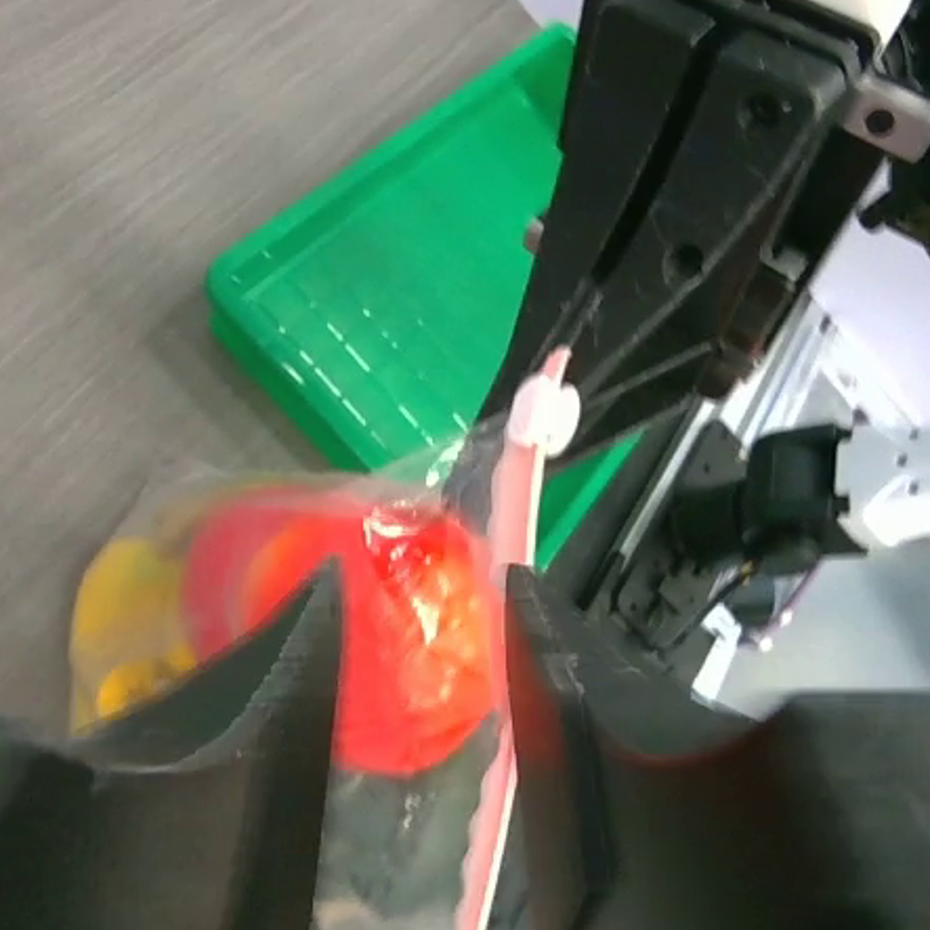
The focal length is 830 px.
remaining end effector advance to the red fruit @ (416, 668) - 0.9cm
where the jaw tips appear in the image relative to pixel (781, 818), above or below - above
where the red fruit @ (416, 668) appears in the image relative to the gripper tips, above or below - below
